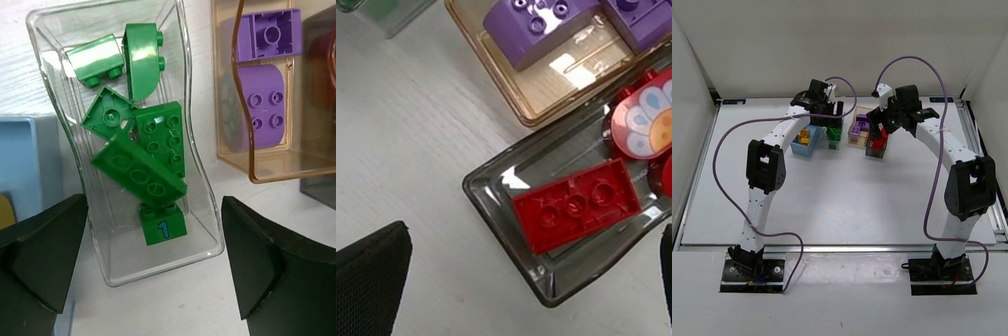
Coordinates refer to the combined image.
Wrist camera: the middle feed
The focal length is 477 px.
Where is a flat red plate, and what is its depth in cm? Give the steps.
Location: (578, 205)
Edges: (522, 227), (631, 184)
Span in pixels = √((631 - 522)² + (227 - 184)²) = 117 px
Real span ≈ 6.4 cm
Depth = focal length × real span / span in pixels = 477 × 6.4 / 117 = 26.1 cm
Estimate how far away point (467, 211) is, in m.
0.304
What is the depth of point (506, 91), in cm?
27.8
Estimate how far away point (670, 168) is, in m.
0.270
